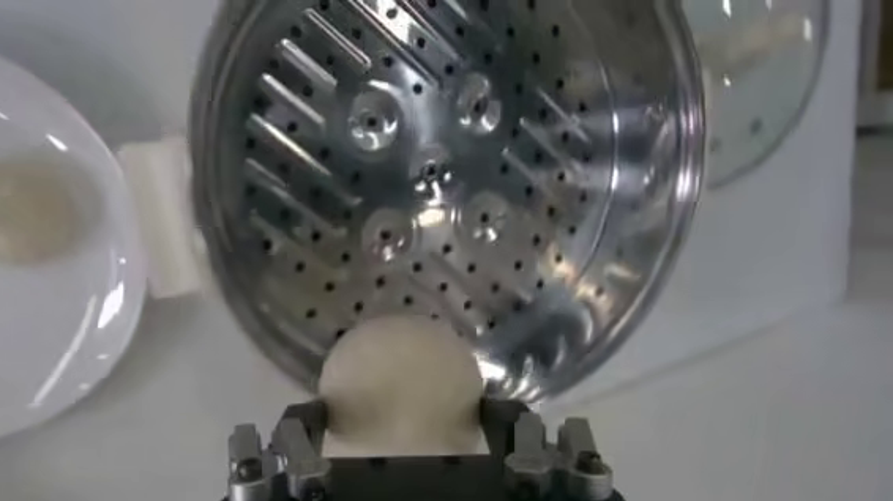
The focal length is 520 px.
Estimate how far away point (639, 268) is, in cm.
34.1
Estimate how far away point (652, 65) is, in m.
0.317
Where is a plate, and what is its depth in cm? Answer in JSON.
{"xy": [7, 337], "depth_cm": 43.9}
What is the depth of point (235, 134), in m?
0.312
